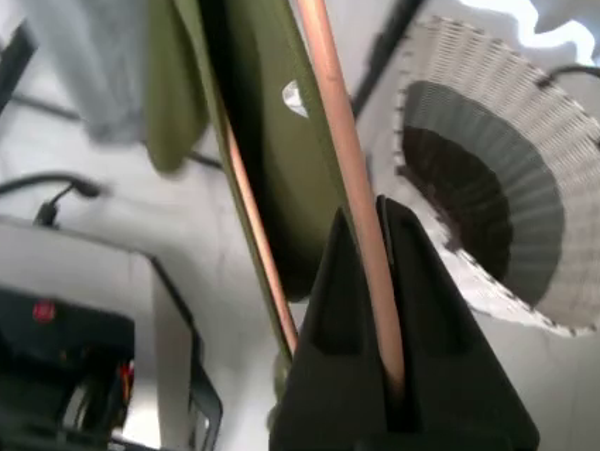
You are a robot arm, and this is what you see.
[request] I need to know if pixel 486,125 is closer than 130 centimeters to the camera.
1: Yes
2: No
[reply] 1
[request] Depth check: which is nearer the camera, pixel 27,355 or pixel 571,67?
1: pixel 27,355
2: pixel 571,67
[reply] 1
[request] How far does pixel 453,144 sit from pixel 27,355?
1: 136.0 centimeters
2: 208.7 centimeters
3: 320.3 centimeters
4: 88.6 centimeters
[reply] 4
